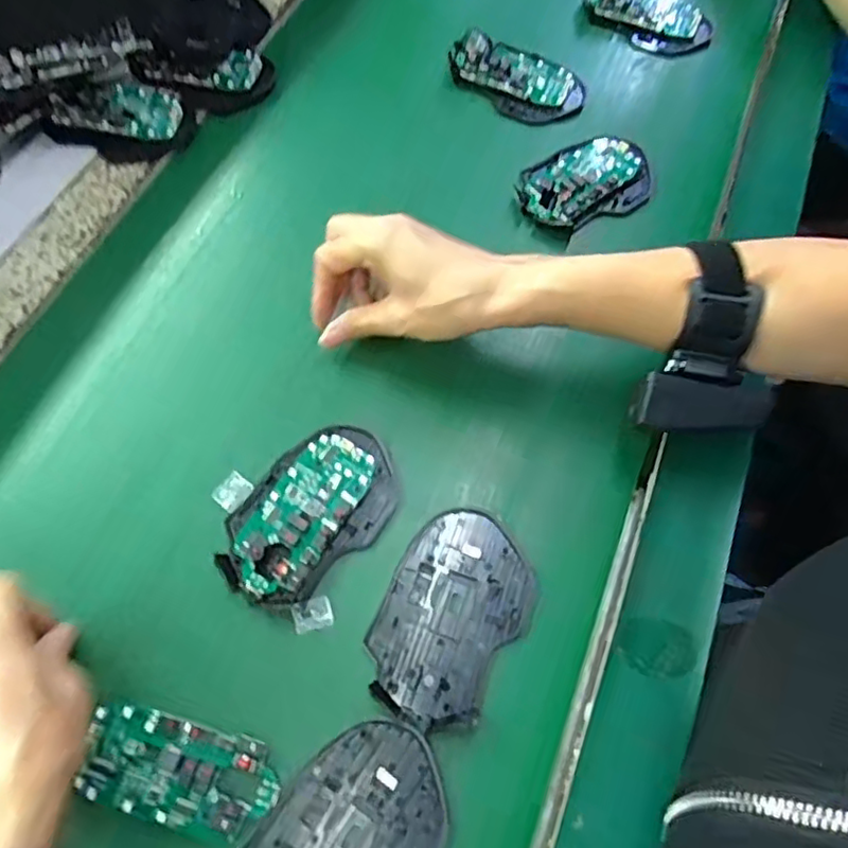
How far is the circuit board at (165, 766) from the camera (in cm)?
31.6
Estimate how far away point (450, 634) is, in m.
0.353
